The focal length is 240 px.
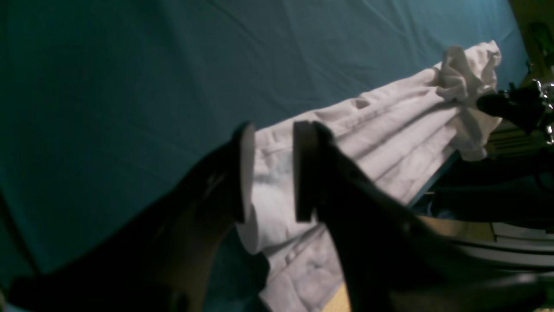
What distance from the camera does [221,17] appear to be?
0.226m

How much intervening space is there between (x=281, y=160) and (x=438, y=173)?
1.067ft

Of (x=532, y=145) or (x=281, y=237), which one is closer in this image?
(x=281, y=237)

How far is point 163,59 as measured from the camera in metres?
0.195

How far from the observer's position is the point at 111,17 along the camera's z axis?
178 millimetres

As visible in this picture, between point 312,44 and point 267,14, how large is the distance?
63 mm

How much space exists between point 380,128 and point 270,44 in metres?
0.167

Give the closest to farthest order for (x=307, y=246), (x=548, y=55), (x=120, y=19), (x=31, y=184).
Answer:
1. (x=31, y=184)
2. (x=120, y=19)
3. (x=307, y=246)
4. (x=548, y=55)

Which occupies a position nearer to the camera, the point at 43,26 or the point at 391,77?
the point at 43,26

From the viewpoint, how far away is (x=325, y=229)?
244 millimetres

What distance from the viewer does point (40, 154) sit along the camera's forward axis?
0.491 ft

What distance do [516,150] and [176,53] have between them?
109.6cm

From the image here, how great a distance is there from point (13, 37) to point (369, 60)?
14.38 inches

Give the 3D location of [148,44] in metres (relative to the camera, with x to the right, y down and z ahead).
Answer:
(-0.108, -0.092, 0.190)

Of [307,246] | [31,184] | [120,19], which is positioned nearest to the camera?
[31,184]

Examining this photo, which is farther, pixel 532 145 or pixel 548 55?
pixel 548 55

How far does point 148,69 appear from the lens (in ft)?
0.617

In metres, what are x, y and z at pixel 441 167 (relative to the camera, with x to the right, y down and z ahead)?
(0.276, 0.015, 0.405)

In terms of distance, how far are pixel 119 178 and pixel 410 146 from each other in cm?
34.4

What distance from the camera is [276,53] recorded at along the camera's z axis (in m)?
0.257

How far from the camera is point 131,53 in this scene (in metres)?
0.183

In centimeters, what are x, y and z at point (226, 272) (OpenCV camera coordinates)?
(-4.8, 9.9, 20.3)

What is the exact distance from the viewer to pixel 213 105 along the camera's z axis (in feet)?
0.701
